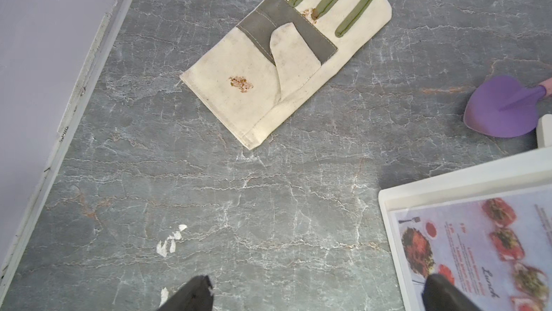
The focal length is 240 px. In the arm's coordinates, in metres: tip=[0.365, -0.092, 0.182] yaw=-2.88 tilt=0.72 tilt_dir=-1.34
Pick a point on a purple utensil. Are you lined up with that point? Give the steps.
Purple utensil: pixel (500, 112)
Going straight down, the gripper lands at: (307, 245)
Error right in the image ≈ 0.226 m
Error up in the image ≈ 0.140 m
Image right, in the arm's axes = (cos(yaw), sin(yaw)) = (cos(-2.88), sin(-2.88)) = (-0.966, -0.259)
Image up, in the arm's axes = (-sin(yaw), cos(yaw)) = (0.259, -0.966)
Move = error right * image right + error up * image up = 0.226 * (-0.966, -0.259) + 0.140 * (0.259, -0.966) = (-0.182, -0.194) m
Target = tip + move = (0.365, -0.092) + (-0.182, -0.194) = (0.183, -0.286) m
Length of the move = sqrt((-0.182)^2 + (-0.194)^2) = 0.266 m
Lined up (within 0.02 m)? 0.266 >= 0.02, so no
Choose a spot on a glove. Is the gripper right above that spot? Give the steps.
Glove: pixel (291, 45)
Going straight down, the gripper lands at: (307, 245)
Error right in the image ≈ -0.022 m
Error up in the image ≈ 0.224 m
Image right, in the arm's axes = (cos(yaw), sin(yaw)) = (cos(-2.88), sin(-2.88)) = (-0.966, -0.259)
Image up, in the arm's axes = (-sin(yaw), cos(yaw)) = (0.259, -0.966)
Move = error right * image right + error up * image up = -0.022 * (-0.966, -0.259) + 0.224 * (0.259, -0.966) = (0.079, -0.211) m
Target = tip + move = (0.365, -0.092) + (0.079, -0.211) = (0.444, -0.303) m
Length of the move = sqrt(0.079^2 + (-0.211)^2) = 0.225 m
Lined up (within 0.02 m)? 0.225 >= 0.02, so no
